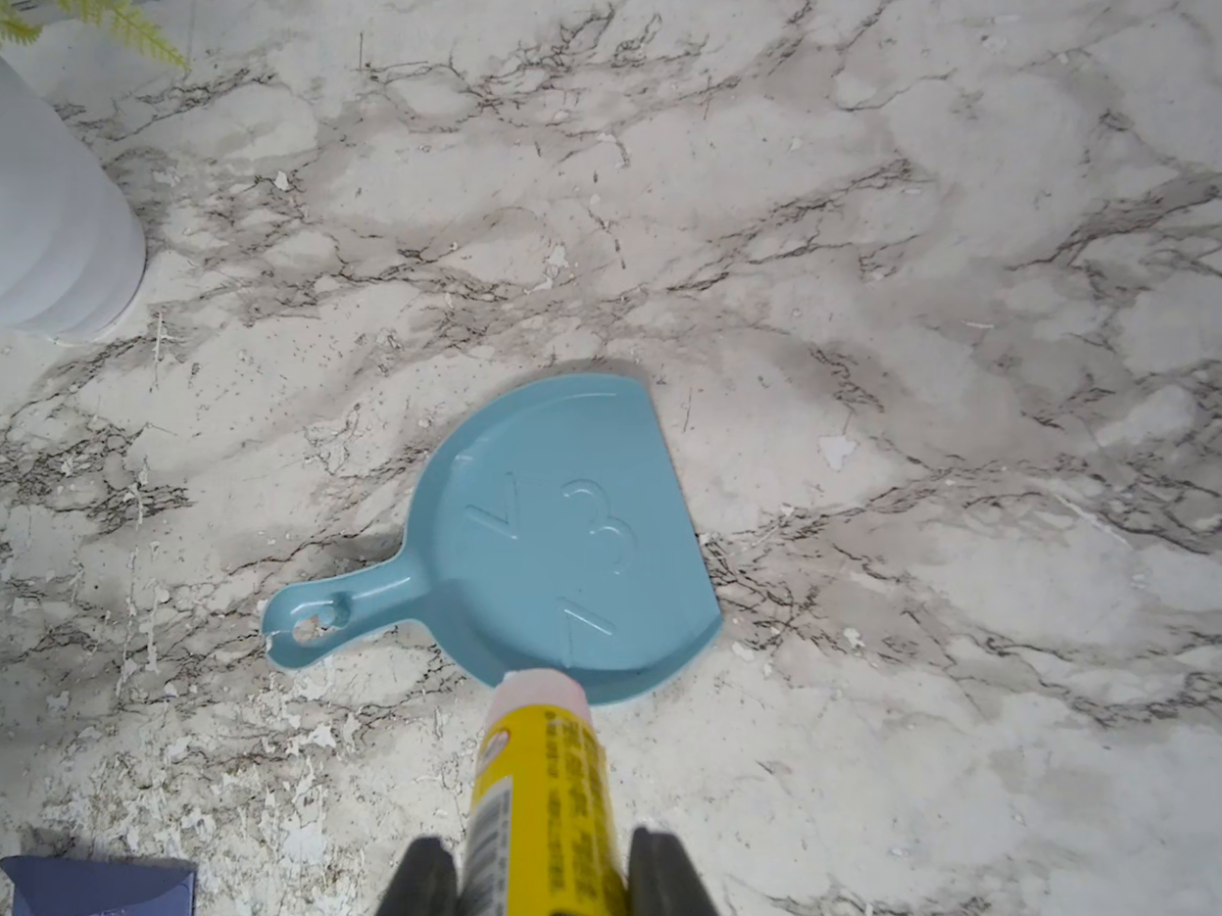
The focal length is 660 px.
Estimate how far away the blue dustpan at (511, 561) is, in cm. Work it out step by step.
Physical span ≈ 20.7 cm
Edge pixels: (268, 640), (685, 506)
Span in pixels = √((685 − 268)² + (640 − 506)²) = 438 px
Depth = focal length × physical span ÷ span in pixels = 660 × 20.7 ÷ 438 = 31.2 cm
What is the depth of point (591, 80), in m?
0.364
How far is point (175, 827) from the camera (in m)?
0.339
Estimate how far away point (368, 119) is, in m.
0.391
